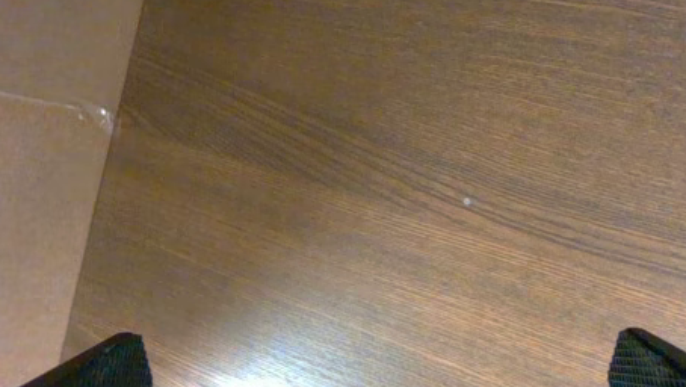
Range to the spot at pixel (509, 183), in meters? Around 0.340 m
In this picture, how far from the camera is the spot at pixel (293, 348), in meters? Around 0.406 m
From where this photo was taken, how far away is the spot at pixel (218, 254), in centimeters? Around 43.7 cm
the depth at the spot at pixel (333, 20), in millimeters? Around 399 mm
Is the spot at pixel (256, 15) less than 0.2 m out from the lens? Nope
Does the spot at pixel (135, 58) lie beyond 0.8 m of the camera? Nope
